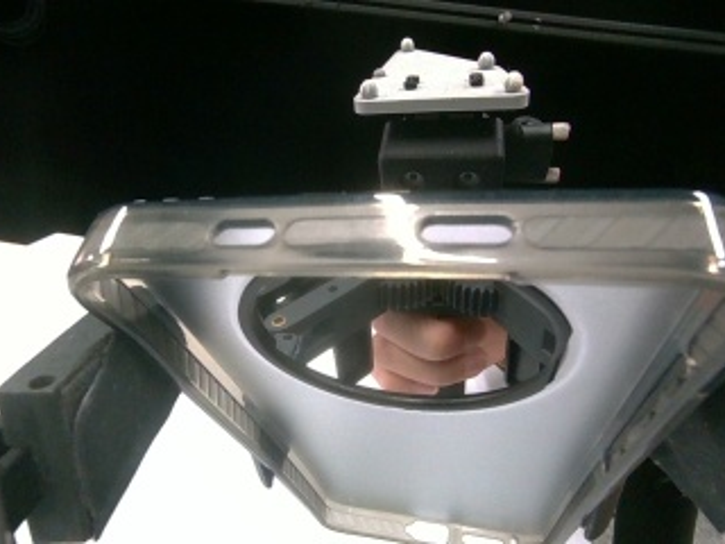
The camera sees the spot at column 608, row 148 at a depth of 1058 millimeters.
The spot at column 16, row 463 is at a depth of 60 millimeters.
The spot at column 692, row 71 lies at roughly 979 millimeters from the camera.
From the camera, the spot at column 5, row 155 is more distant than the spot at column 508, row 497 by 1194 millimeters.
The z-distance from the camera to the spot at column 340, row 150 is 1188 millimeters.
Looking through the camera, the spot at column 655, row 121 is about 1023 millimeters away.
